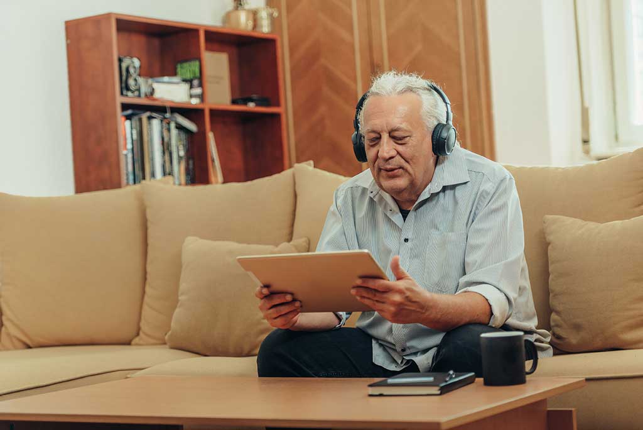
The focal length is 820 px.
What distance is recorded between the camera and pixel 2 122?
3.54 meters

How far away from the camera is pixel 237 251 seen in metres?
2.47

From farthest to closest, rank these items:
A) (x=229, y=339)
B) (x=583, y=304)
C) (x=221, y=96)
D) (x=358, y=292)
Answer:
1. (x=221, y=96)
2. (x=229, y=339)
3. (x=583, y=304)
4. (x=358, y=292)

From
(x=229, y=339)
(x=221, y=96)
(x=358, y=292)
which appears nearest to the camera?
(x=358, y=292)

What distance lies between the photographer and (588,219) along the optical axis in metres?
2.12

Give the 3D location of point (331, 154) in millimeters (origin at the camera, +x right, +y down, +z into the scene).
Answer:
(50, -305, 4195)

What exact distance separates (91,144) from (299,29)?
129 cm

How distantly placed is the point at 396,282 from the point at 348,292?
0.36 ft

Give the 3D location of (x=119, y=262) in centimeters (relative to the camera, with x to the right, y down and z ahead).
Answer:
(-67, 16, 275)

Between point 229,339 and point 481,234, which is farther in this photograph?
point 229,339

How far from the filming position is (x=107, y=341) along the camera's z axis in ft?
8.83

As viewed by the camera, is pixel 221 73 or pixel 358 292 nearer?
pixel 358 292

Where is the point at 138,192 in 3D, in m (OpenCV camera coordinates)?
(-0.64, -0.08, 2.86)

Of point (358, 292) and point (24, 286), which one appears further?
point (24, 286)

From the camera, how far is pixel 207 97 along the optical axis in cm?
398

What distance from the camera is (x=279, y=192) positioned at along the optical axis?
262cm

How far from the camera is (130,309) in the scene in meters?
2.71

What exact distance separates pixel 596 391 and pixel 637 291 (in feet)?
0.98

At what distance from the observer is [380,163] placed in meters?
1.94

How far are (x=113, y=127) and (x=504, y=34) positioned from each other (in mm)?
1744

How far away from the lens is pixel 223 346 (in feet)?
7.80

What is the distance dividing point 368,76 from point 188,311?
6.54ft

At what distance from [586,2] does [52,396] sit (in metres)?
2.79
